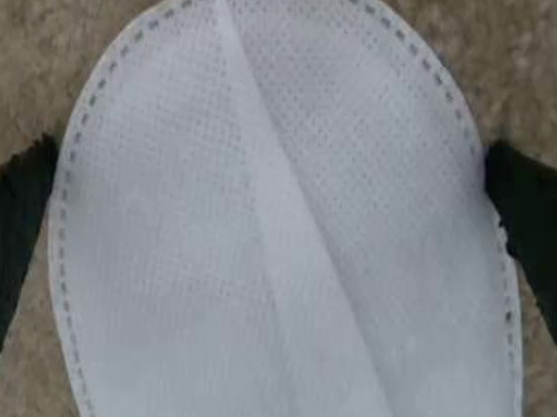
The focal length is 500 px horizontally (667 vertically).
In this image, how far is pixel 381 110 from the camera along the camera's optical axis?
11.3 centimetres

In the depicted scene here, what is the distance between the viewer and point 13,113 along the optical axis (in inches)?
4.50

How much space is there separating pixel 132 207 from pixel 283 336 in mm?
45

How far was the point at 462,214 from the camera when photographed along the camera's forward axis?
122 mm

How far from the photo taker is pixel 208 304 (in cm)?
12.8

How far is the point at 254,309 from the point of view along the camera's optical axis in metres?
0.128

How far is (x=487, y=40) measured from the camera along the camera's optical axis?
0.111 m

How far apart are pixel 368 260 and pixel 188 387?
0.176 ft

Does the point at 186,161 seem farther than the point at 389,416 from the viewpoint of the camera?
No

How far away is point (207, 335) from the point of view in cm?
13.0

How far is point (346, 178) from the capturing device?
0.388 ft

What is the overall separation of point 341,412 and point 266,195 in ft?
0.163

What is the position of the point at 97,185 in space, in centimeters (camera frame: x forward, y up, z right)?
(11.8, 0.4, -4.4)

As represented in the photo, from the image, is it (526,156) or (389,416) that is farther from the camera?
(389,416)

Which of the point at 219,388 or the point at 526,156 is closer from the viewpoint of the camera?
the point at 526,156

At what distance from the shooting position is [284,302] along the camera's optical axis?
0.128 m

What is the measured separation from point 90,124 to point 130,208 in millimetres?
18

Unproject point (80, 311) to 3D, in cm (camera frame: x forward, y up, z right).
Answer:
(12.8, -2.1, -5.2)

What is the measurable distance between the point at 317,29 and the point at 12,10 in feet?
0.228

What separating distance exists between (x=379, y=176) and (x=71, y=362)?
0.089 m

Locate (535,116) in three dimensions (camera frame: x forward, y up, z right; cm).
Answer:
(11.6, 1.6, 5.6)
